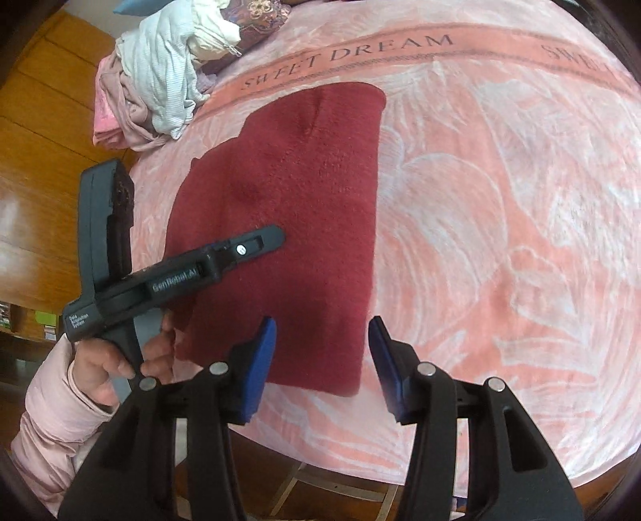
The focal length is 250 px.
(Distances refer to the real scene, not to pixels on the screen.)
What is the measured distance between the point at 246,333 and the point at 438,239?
17.2 cm

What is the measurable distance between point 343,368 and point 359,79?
0.345 m

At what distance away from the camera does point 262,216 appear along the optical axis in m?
0.198

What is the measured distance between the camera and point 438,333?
171 mm

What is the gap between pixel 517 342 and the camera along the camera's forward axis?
137 mm

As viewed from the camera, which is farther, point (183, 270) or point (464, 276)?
point (464, 276)

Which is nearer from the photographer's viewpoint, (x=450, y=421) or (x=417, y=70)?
(x=450, y=421)

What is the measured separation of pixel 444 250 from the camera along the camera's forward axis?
0.597ft

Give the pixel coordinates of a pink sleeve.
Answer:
(60, 408)

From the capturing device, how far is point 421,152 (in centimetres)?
20.9

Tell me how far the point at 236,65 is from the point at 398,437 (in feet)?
2.705

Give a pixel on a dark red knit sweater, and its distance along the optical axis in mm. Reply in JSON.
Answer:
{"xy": [304, 192], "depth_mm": 187}

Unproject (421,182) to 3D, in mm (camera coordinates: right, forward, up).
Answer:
(91, 203, 73)

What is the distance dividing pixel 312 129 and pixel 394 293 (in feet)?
0.519

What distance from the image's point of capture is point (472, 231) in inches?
6.82

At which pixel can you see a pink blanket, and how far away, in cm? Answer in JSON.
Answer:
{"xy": [500, 200], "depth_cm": 16.5}

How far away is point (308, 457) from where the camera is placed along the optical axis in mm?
189

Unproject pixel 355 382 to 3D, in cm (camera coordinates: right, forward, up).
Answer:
(2.5, 16.6, -8.8)

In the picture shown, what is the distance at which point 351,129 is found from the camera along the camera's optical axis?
186mm

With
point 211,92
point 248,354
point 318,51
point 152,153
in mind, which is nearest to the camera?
point 248,354
